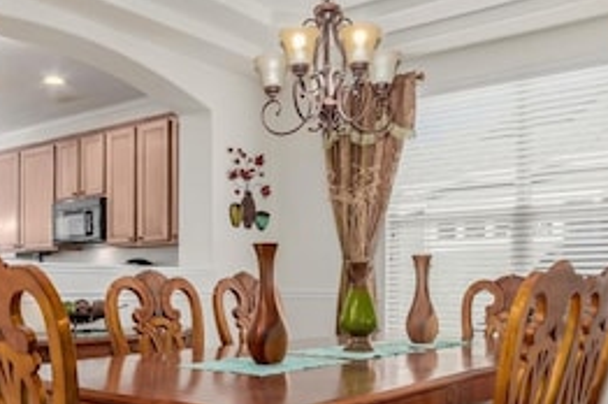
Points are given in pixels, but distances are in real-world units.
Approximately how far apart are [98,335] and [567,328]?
2.38 meters

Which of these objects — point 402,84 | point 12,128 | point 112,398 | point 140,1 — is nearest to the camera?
point 112,398

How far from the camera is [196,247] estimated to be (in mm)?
4999

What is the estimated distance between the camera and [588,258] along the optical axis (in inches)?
170

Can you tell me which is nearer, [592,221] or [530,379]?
[530,379]

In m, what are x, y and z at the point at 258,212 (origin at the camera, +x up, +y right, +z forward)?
(-0.08, -0.34, 5.25)

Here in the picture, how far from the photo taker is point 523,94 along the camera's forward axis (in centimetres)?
464

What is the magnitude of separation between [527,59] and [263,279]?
305 cm

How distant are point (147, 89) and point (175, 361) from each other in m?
2.80

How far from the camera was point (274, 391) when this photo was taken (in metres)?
1.77

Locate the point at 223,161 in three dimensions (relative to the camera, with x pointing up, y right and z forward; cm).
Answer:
(27, -57, 508)

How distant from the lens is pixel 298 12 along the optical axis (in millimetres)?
4664

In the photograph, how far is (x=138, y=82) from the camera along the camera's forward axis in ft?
15.4

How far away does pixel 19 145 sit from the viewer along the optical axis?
7.38 meters

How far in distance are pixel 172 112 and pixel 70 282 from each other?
6.27 feet

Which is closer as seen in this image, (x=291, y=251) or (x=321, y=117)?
(x=321, y=117)

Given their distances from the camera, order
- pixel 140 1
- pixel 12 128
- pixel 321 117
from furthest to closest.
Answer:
pixel 12 128 > pixel 140 1 > pixel 321 117

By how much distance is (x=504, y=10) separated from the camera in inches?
172

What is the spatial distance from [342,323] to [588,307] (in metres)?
0.89

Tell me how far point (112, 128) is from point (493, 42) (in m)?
3.26

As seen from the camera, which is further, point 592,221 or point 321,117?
point 592,221

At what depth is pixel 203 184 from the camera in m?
5.03

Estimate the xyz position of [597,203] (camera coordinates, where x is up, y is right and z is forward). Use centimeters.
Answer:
(-2, 162, 431)
